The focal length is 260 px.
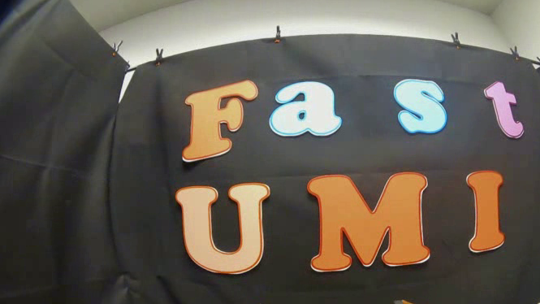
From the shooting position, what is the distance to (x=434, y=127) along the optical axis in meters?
0.68

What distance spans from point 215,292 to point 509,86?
4.579ft

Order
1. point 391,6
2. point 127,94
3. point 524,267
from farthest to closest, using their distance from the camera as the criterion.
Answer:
point 391,6
point 127,94
point 524,267

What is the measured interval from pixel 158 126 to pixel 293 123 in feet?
1.64

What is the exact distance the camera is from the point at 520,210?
520 millimetres

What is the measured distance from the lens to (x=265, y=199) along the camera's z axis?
70.7 centimetres

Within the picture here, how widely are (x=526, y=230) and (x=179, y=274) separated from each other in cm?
117.0

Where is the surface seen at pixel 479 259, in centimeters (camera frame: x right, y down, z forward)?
(61.4, 35.0, 51.9)

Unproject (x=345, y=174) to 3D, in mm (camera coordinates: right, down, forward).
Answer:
(205, 68, 683)

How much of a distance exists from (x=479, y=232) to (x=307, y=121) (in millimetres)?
651

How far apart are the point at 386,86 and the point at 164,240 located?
36.03 inches

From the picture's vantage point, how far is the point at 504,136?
2.023ft

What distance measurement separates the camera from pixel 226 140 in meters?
0.80

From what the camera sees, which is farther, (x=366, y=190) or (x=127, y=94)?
(x=127, y=94)

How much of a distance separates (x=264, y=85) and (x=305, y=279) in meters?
0.70

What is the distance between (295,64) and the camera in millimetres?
880

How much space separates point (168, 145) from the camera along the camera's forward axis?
848 millimetres

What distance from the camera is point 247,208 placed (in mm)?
708

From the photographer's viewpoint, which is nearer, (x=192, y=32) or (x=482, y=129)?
(x=482, y=129)

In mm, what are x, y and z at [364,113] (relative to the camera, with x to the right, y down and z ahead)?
(279, -140, 745)

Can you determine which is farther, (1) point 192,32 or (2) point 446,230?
(1) point 192,32

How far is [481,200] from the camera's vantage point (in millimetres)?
567

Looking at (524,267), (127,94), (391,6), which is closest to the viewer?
(524,267)
